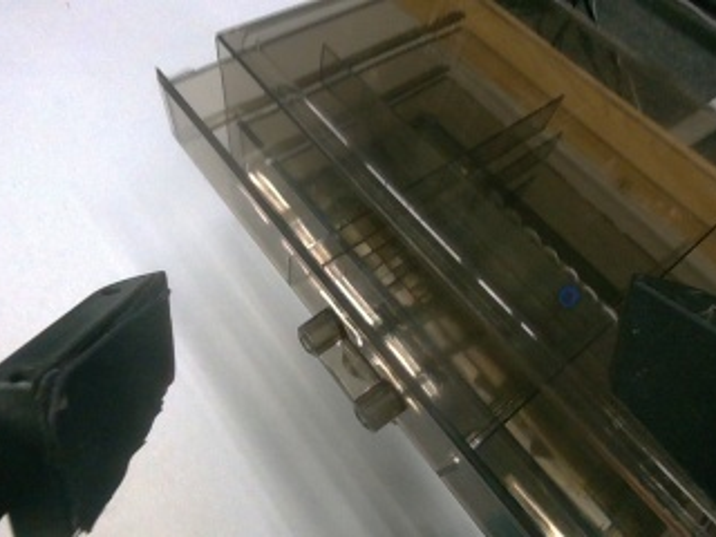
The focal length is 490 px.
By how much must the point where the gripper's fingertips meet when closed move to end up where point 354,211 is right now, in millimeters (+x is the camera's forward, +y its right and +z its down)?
(40, -6, -24)

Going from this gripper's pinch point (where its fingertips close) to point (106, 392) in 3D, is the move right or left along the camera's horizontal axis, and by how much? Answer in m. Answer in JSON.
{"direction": "left", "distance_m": 0.041}

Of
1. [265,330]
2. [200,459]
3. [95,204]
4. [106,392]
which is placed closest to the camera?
[106,392]

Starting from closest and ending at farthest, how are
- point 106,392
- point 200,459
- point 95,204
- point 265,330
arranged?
point 106,392
point 200,459
point 265,330
point 95,204

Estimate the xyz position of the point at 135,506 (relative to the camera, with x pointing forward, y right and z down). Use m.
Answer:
(0.184, -0.086, 0.092)

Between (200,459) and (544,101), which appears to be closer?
(200,459)

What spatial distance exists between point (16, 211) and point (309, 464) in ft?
0.63

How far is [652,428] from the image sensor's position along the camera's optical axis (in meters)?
0.08

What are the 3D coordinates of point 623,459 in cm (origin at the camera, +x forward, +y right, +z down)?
(10.9, 5.8, 4.2)

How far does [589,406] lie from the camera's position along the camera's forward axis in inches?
4.62

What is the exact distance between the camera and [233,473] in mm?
194

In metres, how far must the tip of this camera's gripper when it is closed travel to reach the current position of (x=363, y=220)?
0.04

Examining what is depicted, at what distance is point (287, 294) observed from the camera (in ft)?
0.77

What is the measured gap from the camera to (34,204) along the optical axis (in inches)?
9.47

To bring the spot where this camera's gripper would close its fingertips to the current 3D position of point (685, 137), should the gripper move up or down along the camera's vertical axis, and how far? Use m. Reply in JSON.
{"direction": "up", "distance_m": 0.057}

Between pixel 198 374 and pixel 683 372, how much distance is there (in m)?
0.18

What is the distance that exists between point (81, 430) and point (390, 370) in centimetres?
7.8

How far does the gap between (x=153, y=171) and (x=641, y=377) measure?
0.25 metres

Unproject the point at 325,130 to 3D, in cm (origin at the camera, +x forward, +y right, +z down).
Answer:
(15.2, -1.0, -4.3)

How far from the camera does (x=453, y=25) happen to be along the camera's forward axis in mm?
236

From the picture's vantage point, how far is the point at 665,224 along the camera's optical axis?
8.13 inches

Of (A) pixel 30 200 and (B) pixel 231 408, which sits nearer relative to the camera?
(B) pixel 231 408

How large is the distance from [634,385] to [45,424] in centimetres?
8.9

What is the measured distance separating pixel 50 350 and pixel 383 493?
166 millimetres

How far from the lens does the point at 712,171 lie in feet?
0.61

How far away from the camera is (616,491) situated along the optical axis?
119 mm

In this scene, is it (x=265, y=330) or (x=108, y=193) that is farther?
(x=108, y=193)
